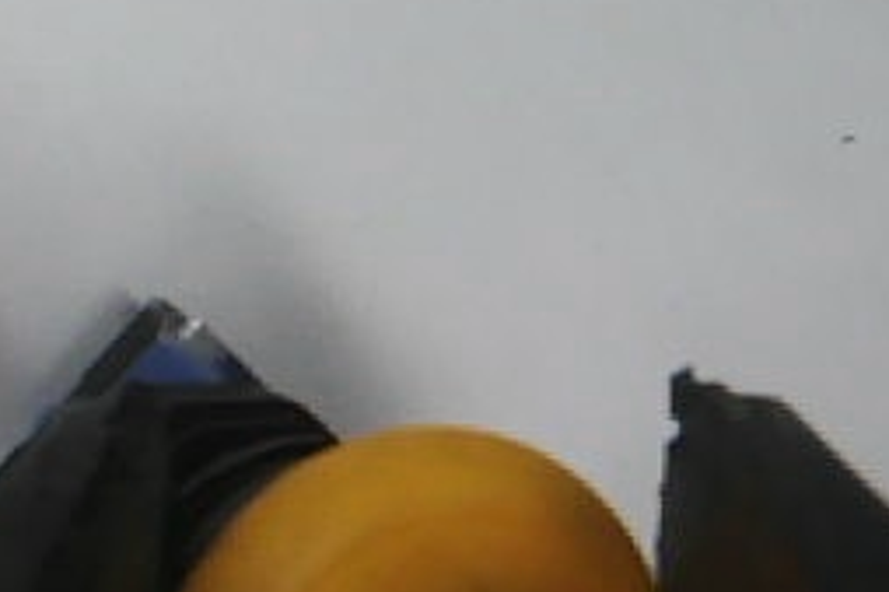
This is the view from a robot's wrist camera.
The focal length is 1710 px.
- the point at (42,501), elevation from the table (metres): 0.073
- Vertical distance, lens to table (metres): 0.175
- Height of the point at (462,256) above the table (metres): 0.000
